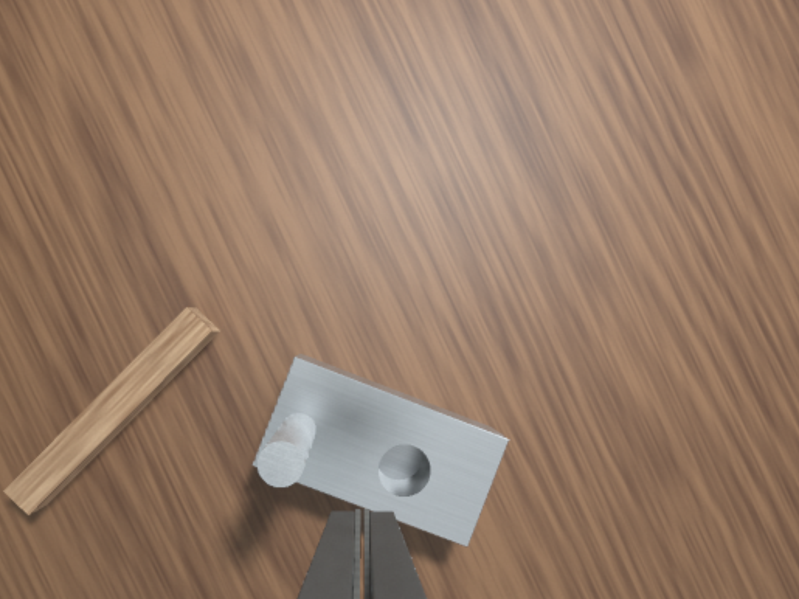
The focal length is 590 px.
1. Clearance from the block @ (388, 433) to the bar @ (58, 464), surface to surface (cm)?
~3.8 cm
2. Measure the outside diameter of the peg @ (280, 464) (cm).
~1.4 cm
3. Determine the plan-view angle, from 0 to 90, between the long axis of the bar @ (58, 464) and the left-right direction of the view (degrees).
~45 deg
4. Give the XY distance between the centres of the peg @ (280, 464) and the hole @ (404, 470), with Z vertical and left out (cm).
~4.6 cm
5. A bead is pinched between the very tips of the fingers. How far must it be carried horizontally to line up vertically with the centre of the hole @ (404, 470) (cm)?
~2.1 cm
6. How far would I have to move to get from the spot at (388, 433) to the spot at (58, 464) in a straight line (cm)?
~14.1 cm
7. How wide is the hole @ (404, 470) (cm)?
~2.1 cm
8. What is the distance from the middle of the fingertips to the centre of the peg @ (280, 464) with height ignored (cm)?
~2.5 cm
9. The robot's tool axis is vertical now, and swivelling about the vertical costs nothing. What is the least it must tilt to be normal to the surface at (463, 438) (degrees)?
~0 deg
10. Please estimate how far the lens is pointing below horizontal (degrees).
~84 deg
